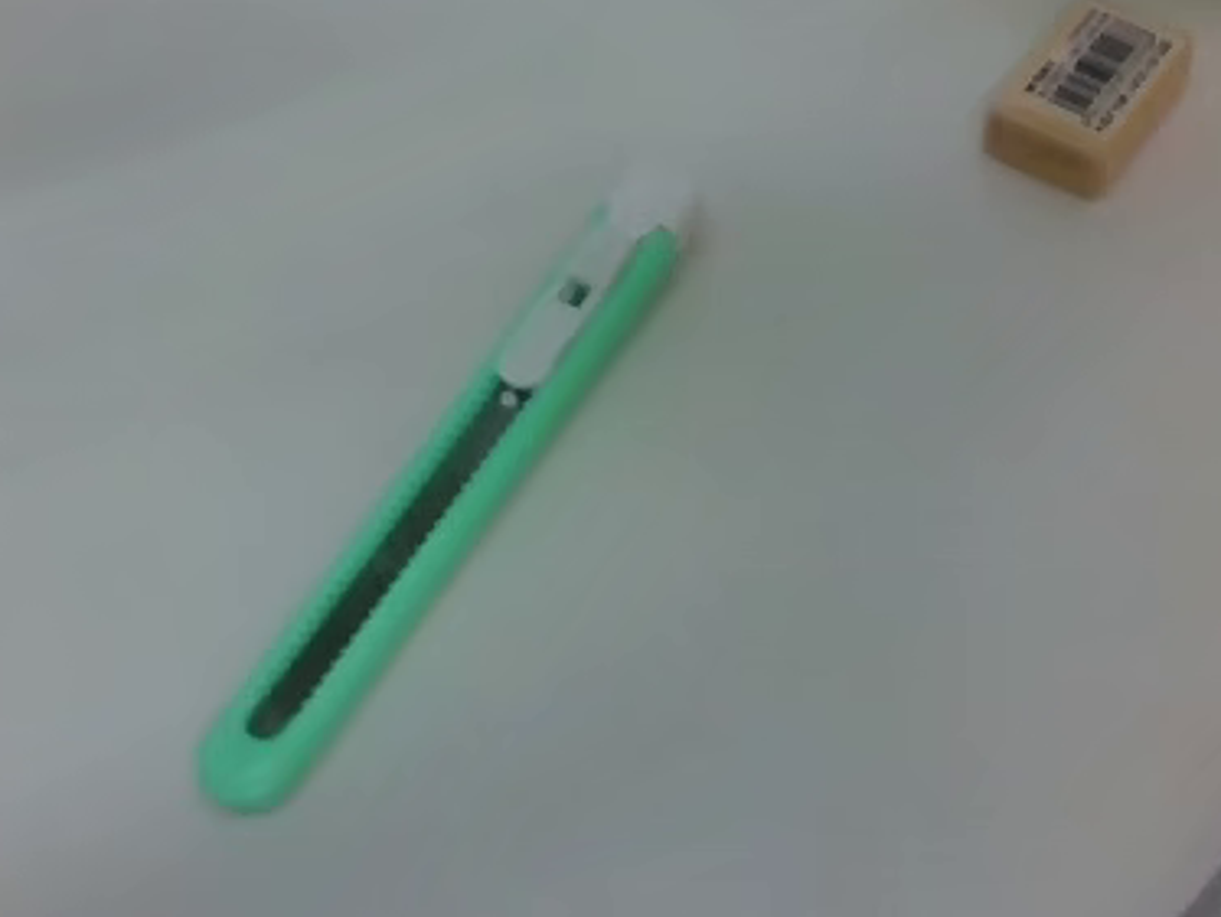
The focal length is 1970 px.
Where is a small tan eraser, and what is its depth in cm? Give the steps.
Location: (1072, 115)
Edges: (1028, 172), (1143, 25)
Size in the image = √((1143 - 1028)² + (172 - 25)²) = 187 px
Physical size ≈ 3.2 cm
Distance = focal length · physical size / size in the image = 1970 · 3.2 / 187 = 33.7 cm
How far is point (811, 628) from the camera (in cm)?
29.8
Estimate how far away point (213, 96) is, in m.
0.368
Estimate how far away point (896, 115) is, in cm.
35.0
